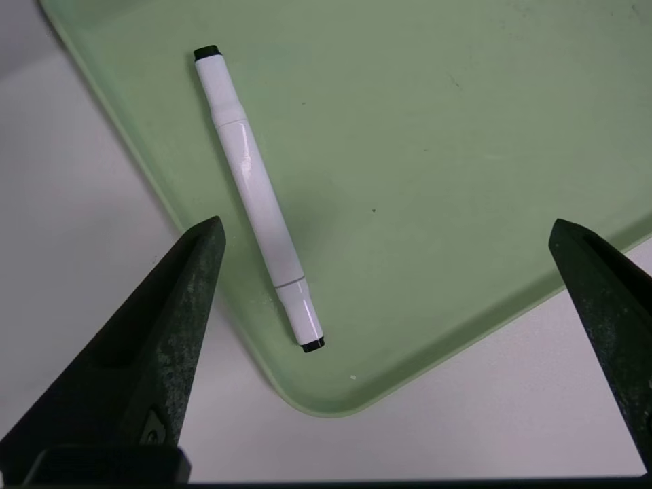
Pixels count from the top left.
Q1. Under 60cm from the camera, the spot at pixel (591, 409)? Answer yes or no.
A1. Yes.

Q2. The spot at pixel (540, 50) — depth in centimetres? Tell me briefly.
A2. 22.9cm, roughly.

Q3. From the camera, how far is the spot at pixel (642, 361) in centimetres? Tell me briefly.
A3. I'd estimate 8.1cm.

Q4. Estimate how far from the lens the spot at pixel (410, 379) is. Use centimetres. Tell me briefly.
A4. Looks like 23.0cm.

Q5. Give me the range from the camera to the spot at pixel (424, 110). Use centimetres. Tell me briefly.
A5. I'd say 22.8cm.

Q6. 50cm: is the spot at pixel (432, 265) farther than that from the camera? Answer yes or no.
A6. No.

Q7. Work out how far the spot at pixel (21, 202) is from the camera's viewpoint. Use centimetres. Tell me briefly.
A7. I'd estimate 22.1cm.

